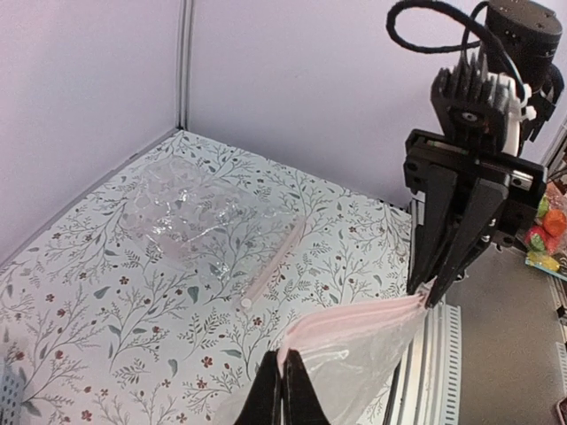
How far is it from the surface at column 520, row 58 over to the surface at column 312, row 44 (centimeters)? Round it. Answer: 60 cm
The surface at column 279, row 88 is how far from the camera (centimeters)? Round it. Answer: 75 cm
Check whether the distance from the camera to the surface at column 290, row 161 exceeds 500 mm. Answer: Yes
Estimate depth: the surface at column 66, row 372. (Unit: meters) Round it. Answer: 0.32 m
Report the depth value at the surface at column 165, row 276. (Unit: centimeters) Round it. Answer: 49 cm
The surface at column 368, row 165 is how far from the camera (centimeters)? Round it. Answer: 78 cm
